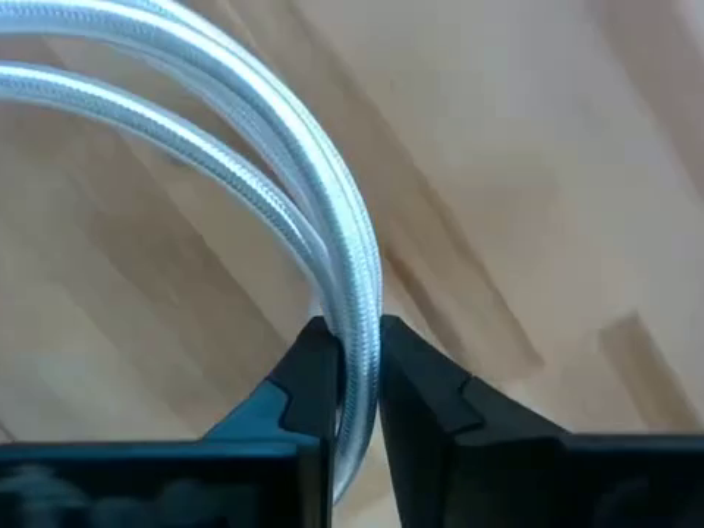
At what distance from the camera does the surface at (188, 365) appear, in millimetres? about 140mm
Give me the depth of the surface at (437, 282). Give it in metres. about 0.135m
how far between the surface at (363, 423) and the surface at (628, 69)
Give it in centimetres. about 10.5cm
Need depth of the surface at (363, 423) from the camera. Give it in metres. about 0.097m
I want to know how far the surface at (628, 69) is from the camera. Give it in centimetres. about 12.0cm
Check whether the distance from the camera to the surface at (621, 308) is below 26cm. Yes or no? yes
